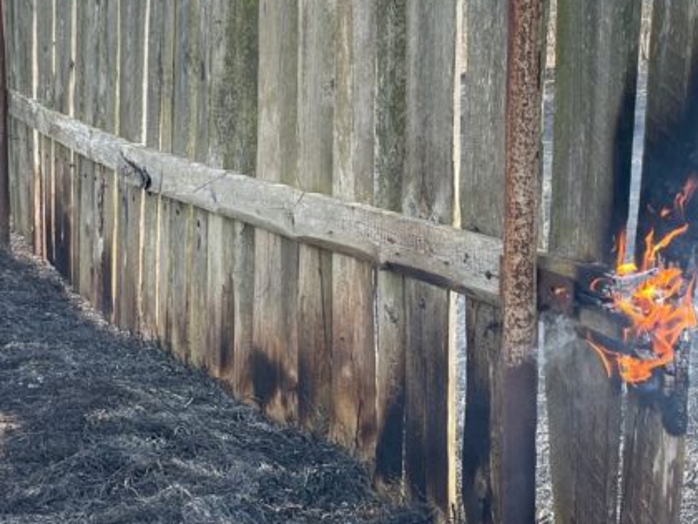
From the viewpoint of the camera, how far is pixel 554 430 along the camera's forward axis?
271 cm

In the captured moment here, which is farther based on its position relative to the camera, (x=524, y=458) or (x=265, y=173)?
(x=265, y=173)

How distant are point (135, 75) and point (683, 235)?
352cm

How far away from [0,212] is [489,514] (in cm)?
569

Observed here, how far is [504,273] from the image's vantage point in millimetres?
2592

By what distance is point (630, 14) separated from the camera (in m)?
2.36

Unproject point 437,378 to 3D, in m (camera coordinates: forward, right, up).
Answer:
(3.12, 0.23, -0.30)

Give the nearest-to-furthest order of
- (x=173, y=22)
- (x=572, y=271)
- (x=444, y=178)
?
(x=572, y=271) → (x=444, y=178) → (x=173, y=22)

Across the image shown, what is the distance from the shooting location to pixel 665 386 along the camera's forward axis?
2.30 metres

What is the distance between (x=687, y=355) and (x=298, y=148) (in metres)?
1.79

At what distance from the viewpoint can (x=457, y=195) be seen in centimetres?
294

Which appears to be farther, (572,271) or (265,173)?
(265,173)

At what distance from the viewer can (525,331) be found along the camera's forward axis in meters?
2.58

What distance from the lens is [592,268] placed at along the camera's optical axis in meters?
2.43

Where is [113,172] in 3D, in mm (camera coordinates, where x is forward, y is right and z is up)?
(5641, -1110, 422)

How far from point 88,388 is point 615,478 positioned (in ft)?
8.29

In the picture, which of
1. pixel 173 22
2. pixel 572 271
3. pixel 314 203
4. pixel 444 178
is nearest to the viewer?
pixel 572 271

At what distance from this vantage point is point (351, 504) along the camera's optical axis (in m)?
3.41

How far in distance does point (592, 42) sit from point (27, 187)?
5631 mm

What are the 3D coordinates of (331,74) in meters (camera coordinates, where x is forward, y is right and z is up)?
(3.57, -0.05, 0.55)

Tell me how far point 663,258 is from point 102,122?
158 inches

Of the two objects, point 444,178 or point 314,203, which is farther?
point 314,203

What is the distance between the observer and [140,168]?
5146mm
